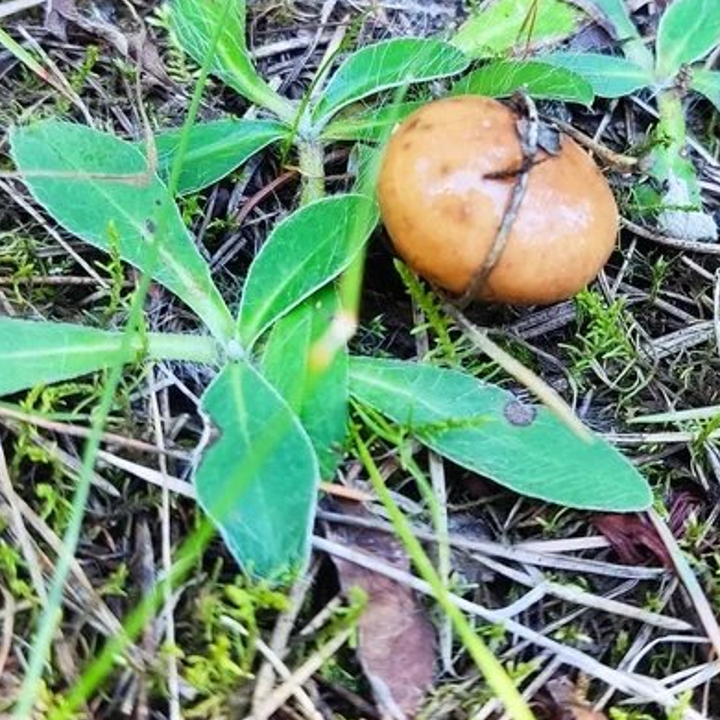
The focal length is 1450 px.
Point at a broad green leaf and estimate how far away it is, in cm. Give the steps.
Pixel: (497, 434)
Edge pixels: (349, 368), (648, 501)
Apparent span = √((648 - 349)² + (501 - 368)²) = 327 px
Physical span ≈ 4.8 cm
Depth = focal length × physical span / apparent span = 1450 × 4.8 / 327 = 21.3 cm
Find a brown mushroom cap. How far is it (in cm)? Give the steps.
Pixel: (475, 198)
Edge pixels: (384, 152), (604, 261)
Apparent span = √((604 - 384)² + (261 - 152)²) = 246 px
Physical span ≈ 3.7 cm
Depth = focal length × physical span / apparent span = 1450 × 3.7 / 246 = 21.8 cm
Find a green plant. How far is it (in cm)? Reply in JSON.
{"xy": [641, 60], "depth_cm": 26.4}
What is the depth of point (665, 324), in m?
0.239
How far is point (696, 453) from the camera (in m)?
0.222
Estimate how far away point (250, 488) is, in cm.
19.8
